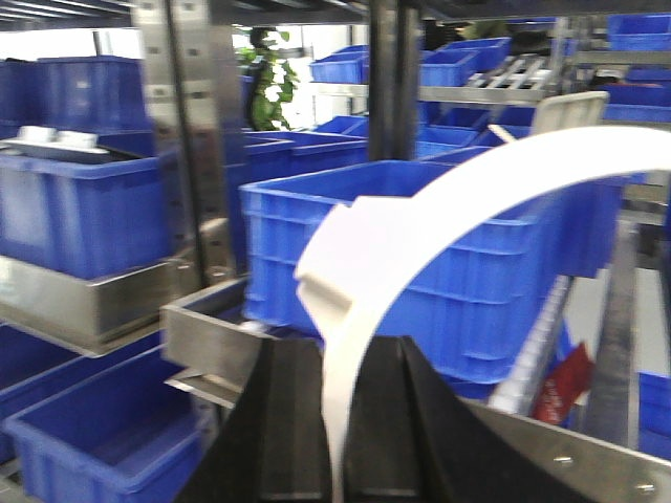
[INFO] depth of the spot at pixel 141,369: 1295 mm.
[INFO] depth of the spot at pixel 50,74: 1429 mm.
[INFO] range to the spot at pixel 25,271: 766 mm.
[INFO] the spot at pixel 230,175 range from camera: 742 mm.
